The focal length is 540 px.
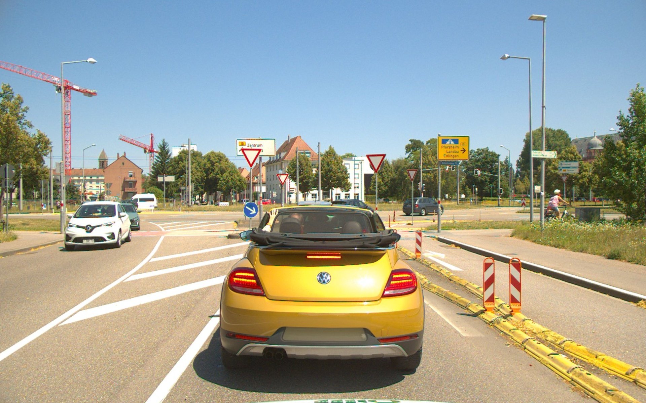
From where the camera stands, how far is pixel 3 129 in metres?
35.5

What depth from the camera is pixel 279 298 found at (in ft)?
14.2

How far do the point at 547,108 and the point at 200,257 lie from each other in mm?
14293

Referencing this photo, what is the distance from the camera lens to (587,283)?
33.2 ft

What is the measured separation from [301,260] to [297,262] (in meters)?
0.04

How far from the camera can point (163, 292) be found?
9109 millimetres

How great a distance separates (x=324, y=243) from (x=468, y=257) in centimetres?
1112

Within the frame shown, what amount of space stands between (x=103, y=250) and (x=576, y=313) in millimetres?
15150

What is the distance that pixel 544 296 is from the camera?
29.1 feet

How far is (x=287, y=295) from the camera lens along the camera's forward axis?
432cm

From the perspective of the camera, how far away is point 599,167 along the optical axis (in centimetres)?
2469

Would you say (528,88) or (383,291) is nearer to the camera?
(383,291)

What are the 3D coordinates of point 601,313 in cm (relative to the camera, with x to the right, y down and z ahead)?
(380, 153, 756)

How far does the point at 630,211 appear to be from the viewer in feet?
78.5

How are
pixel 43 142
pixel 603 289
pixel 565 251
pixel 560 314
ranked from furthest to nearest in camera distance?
1. pixel 43 142
2. pixel 565 251
3. pixel 603 289
4. pixel 560 314

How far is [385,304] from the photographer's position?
427cm

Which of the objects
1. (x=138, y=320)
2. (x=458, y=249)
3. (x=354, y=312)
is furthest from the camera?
(x=458, y=249)

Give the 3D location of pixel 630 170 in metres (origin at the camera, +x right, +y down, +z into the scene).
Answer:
(13.33, -1.17, 23.94)

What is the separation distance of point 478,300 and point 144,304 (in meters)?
4.87

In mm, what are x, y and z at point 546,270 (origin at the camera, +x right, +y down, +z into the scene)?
(4766, 1504, 11879)

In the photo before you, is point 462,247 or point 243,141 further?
point 243,141

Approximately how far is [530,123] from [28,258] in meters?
27.6

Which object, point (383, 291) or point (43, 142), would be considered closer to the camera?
point (383, 291)
